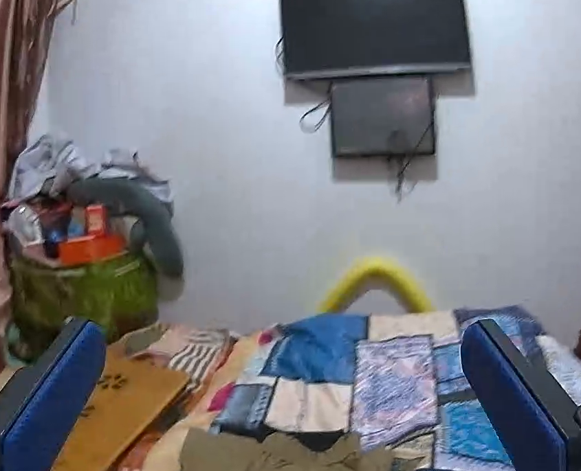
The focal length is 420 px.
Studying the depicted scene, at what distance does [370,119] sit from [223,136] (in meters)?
0.643

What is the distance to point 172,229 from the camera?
5.985ft

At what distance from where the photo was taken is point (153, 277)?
193.7cm

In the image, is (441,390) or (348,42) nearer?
(441,390)

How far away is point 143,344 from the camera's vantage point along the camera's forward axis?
1.168 metres

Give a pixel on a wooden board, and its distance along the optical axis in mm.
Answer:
(119, 411), 789 mm

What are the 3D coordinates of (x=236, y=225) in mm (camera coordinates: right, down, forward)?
(-233, -43, 1838)

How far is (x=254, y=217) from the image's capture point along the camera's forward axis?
1.811 meters

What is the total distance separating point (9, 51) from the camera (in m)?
1.631

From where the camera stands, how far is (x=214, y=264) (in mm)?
1897

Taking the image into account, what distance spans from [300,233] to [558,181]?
1098mm

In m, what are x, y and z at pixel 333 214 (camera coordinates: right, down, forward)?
(0.173, -0.084, 1.719)

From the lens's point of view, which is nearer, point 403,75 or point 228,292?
point 403,75

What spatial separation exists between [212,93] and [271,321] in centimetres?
104.3

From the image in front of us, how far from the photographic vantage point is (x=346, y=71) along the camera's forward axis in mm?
1524

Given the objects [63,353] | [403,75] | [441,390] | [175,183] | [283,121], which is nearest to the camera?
[63,353]

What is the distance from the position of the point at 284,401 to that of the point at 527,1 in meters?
1.685

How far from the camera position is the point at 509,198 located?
59.83 inches
